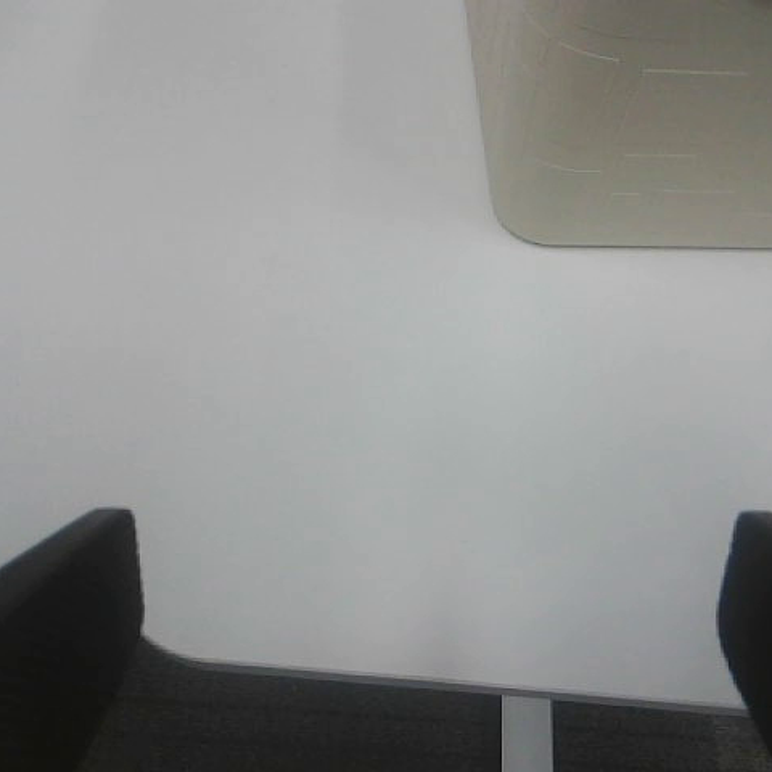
Compute the displacement from the fingertips to the beige basket at x=690, y=131 in the end-effector frame.
A) 109 millimetres to the left / 41 millimetres down / 236 millimetres forward
B) 109 millimetres to the left / 41 millimetres up / 236 millimetres forward
C) 109 millimetres to the right / 41 millimetres up / 236 millimetres forward
D) 109 millimetres to the right / 41 millimetres down / 236 millimetres forward
C) 109 millimetres to the right / 41 millimetres up / 236 millimetres forward
